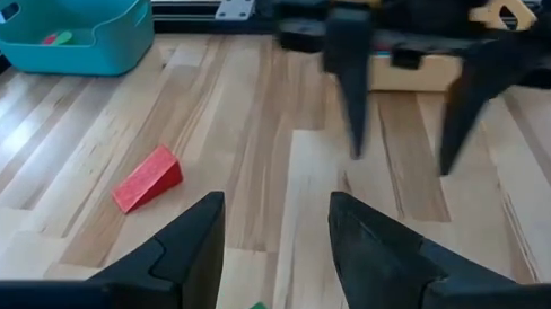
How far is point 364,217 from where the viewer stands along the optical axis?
0.293ft

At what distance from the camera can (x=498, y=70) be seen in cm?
20.5

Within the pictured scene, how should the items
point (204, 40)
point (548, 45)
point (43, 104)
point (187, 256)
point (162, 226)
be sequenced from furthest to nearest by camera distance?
point (204, 40) → point (43, 104) → point (162, 226) → point (548, 45) → point (187, 256)

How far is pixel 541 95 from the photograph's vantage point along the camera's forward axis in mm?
416

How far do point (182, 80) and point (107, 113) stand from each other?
0.326 feet

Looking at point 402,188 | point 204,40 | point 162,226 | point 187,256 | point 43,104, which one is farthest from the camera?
point 204,40

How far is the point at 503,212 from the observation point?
1.009 feet

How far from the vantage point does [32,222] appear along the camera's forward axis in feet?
0.994

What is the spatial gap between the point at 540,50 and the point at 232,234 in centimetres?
23.2

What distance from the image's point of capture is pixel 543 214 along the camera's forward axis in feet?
1.002

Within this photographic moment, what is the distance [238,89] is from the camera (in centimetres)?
43.6

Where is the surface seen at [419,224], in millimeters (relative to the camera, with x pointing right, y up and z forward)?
(113, -56, 299)

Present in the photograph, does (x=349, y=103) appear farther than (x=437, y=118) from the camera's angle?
No

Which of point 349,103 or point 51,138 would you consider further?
point 51,138

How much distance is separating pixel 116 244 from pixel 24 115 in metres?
0.241

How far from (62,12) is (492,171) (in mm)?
611

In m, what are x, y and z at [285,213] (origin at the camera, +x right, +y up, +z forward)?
(0.007, -0.049, 0.308)

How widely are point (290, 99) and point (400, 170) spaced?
14.6cm

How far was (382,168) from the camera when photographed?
0.343m

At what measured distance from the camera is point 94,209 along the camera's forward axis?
0.313 metres

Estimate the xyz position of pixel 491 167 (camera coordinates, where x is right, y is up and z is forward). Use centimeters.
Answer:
(19.2, -1.1, 34.1)

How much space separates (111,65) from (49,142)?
12.8 centimetres

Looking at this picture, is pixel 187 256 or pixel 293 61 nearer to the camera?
pixel 187 256
